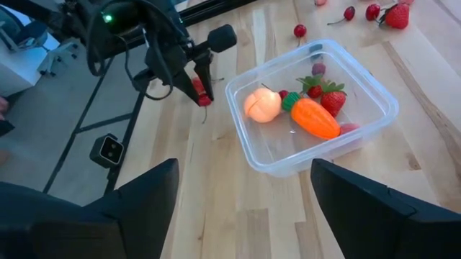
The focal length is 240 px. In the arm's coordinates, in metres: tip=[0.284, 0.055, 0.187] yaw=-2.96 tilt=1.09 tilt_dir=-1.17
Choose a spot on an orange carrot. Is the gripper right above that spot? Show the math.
Orange carrot: pixel (316, 119)
Going straight down, the gripper lands at: (310, 253)
Offset right in the picture ~ 0.043 m
Offset up in the picture ~ 0.145 m
Picture right, in the arm's axes = (cos(yaw), sin(yaw)) = (cos(-2.96), sin(-2.96)) = (-0.984, -0.181)
Picture up, in the arm's axes = (-sin(yaw), cos(yaw)) = (0.181, -0.984)
Move = offset right * picture right + offset up * picture up = 0.043 * (-0.984, -0.181) + 0.145 * (0.181, -0.984) = (-0.016, -0.150) m
Goal = tip + move = (0.284, 0.055) + (-0.016, -0.150) = (0.268, -0.095) m
Length of the move = sqrt((-0.016)**2 + (-0.150)**2) = 0.151 m
Lined up (within 0.02 m)? 0.151 >= 0.02, so no
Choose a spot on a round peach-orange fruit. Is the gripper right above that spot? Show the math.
Round peach-orange fruit: pixel (263, 104)
Going straight down, the gripper lands at: (310, 253)
Offset right in the picture ~ -0.021 m
Offset up in the picture ~ 0.186 m
Picture right, in the arm's axes = (cos(yaw), sin(yaw)) = (cos(-2.96), sin(-2.96)) = (-0.984, -0.181)
Picture up, in the arm's axes = (-sin(yaw), cos(yaw)) = (0.181, -0.984)
Move = offset right * picture right + offset up * picture up = -0.021 * (-0.984, -0.181) + 0.186 * (0.181, -0.984) = (0.054, -0.179) m
Goal = tip + move = (0.284, 0.055) + (0.054, -0.179) = (0.338, -0.124) m
Length of the move = sqrt(0.054**2 + (-0.179)**2) = 0.187 m
Lined up (within 0.02 m)? 0.187 >= 0.02, so no
